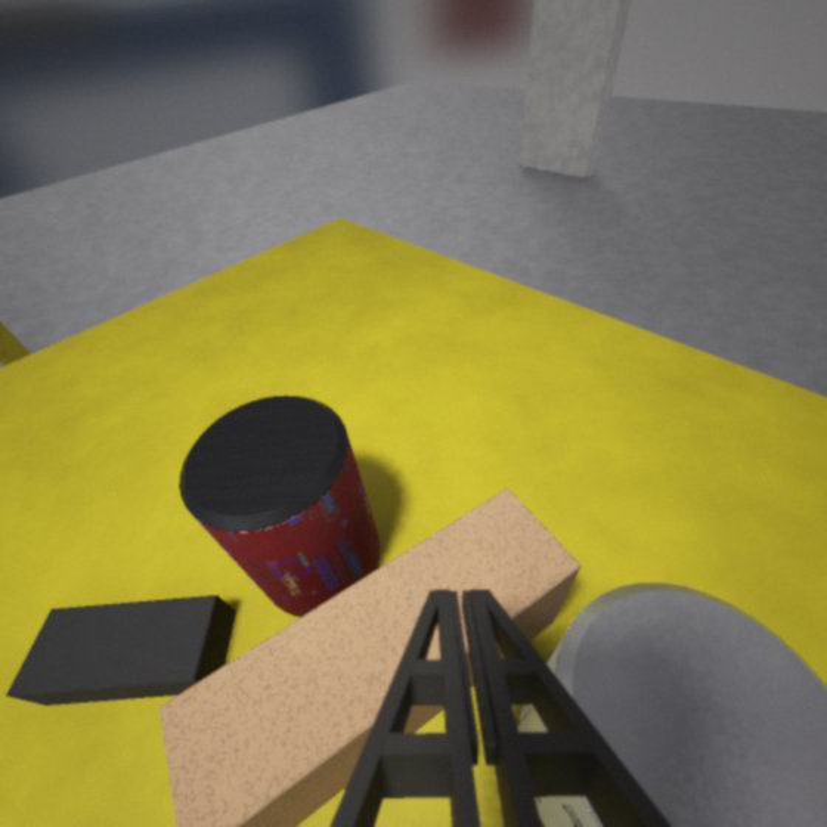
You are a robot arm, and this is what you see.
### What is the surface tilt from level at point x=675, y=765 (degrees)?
0 deg

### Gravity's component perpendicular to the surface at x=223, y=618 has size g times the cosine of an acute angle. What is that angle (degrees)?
90 deg

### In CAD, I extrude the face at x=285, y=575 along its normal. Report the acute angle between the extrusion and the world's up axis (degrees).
90 deg

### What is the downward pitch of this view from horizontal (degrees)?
46 deg

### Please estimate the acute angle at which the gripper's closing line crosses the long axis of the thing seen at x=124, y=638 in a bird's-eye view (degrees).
3 deg

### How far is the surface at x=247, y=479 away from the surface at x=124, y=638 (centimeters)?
12 centimetres

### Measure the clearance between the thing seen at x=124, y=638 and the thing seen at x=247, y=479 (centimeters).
2 centimetres

